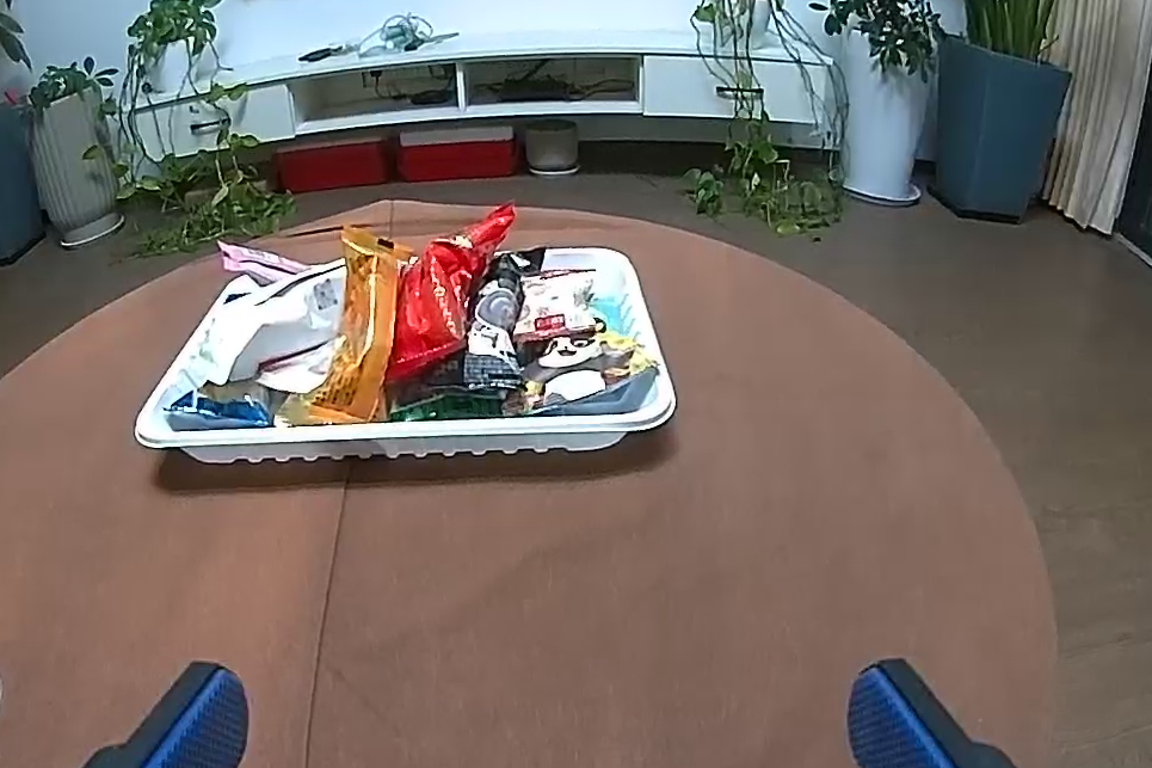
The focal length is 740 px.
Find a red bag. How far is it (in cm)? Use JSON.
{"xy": [442, 298], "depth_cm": 37.8}
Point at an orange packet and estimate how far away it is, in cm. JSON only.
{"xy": [358, 333], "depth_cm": 36.4}
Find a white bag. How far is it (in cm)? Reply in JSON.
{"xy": [269, 333], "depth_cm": 37.5}
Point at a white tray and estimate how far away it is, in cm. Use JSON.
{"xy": [412, 440], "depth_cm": 36.1}
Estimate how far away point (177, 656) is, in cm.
27.9
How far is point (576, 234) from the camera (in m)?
0.610
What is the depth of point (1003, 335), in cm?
146.4
